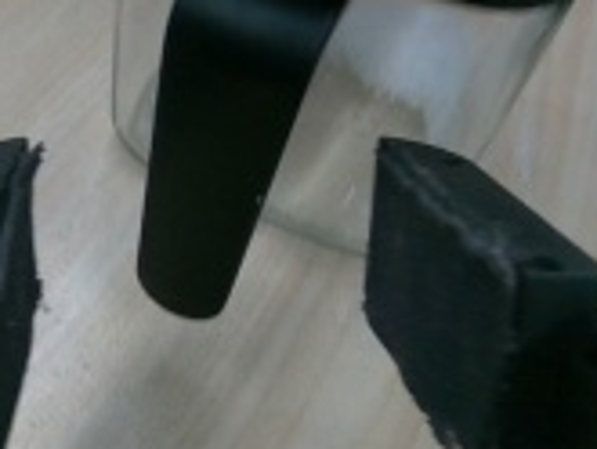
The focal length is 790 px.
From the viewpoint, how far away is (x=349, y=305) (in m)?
0.160

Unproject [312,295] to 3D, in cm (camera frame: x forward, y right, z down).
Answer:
(15.9, 0.2, 1.3)

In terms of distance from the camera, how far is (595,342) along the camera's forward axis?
0.250 ft

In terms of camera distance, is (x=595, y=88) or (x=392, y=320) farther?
(x=595, y=88)

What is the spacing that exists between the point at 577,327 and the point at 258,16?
47 millimetres

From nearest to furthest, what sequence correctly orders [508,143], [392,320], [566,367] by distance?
1. [566,367]
2. [392,320]
3. [508,143]

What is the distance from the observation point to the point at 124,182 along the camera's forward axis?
164mm

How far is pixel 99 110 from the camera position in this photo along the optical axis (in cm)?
17.3

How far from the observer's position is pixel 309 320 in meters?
0.156

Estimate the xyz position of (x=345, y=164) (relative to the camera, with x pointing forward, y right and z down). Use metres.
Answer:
(0.139, 0.007, -0.010)

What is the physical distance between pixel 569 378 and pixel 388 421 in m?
0.075

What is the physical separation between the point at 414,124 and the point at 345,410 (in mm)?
53

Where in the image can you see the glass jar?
(312, 103)

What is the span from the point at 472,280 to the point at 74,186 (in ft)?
0.338

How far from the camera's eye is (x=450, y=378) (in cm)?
8.6

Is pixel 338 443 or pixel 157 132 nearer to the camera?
pixel 157 132

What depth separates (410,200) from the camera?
0.092 metres

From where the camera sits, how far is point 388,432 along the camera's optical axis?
0.148 meters
